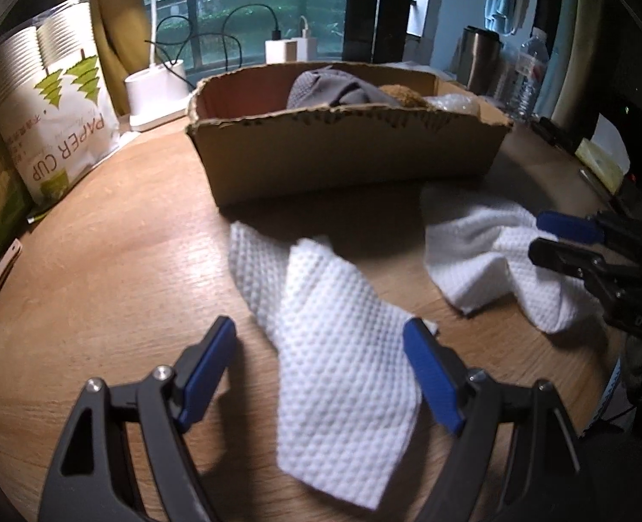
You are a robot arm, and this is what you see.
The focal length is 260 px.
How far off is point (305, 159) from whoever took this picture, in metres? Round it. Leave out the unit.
0.15
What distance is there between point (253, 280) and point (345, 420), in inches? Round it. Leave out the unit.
3
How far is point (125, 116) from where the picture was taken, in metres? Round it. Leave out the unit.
0.30
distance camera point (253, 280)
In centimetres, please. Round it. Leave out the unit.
12
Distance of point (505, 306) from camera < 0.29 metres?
yes
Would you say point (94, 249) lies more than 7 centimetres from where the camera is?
yes
